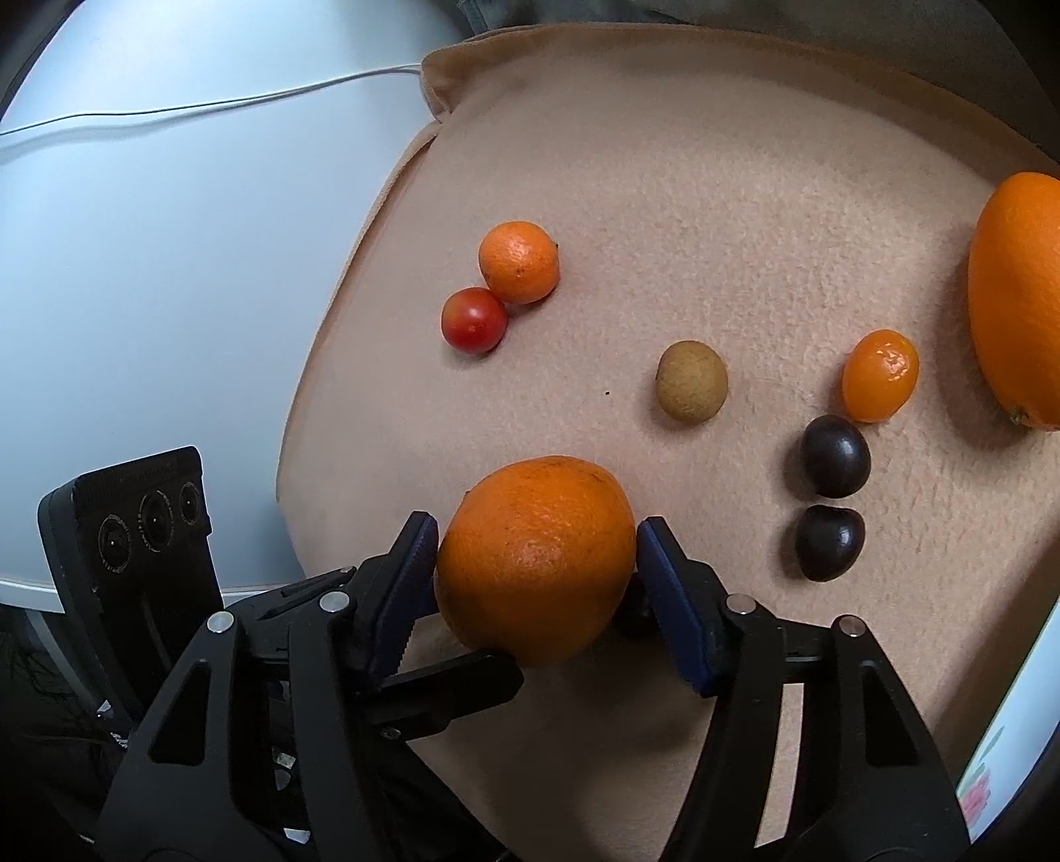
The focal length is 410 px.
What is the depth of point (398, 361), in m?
0.229
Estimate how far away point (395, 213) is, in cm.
25.8
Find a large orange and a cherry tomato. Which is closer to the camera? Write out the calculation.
Large orange: at (538, 546), depth: about 10.1 cm
Cherry tomato: at (472, 315), depth: about 17.2 cm
Comparison: 10.1 < 17.2
Closer: large orange
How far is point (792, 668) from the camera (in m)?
0.060
